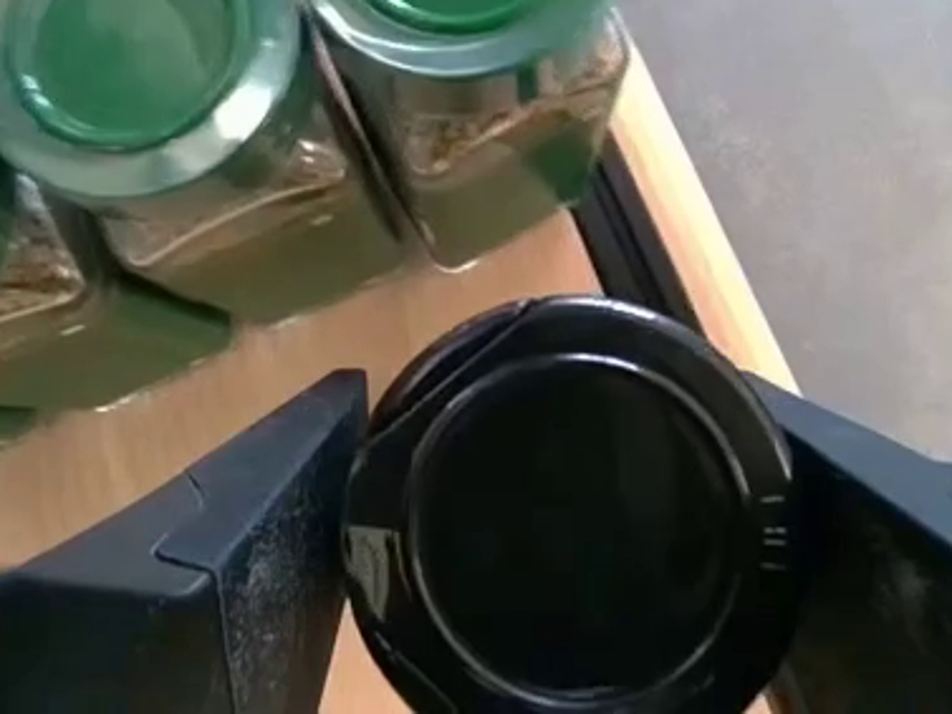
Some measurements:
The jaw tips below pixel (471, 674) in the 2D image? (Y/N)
N
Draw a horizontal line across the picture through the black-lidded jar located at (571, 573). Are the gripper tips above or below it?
above
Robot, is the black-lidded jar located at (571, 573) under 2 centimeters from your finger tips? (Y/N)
N
